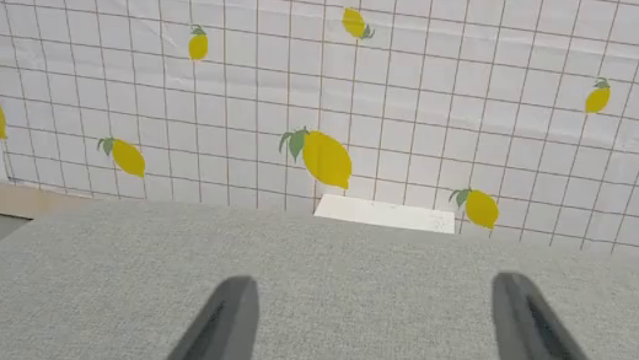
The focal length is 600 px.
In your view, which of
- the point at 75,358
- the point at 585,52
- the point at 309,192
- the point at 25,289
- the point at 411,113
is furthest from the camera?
the point at 309,192

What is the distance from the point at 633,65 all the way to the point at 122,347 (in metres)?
0.791

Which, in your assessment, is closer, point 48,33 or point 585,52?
point 585,52

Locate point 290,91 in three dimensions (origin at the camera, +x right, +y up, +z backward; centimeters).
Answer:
(-4.3, 13.5, -94.2)

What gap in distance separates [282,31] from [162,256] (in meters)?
0.577

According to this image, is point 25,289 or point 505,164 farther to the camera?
point 505,164

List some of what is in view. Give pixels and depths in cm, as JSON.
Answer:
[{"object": "lemon-print wall panel", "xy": [430, 53], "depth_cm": 88.0}]

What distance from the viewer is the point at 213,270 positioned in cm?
37.8

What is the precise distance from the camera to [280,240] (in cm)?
42.4

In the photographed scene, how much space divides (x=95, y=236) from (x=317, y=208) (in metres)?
0.557

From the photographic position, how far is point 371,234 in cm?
44.2

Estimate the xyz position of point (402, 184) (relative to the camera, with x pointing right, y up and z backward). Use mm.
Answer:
(133, -7, -966)

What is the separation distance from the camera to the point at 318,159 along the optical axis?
0.977 metres

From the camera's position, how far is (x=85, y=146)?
1.050 metres

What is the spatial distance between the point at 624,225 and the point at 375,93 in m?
0.445

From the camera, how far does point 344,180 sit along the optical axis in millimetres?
982

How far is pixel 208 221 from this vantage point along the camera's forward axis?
0.448 m

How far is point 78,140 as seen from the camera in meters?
1.049
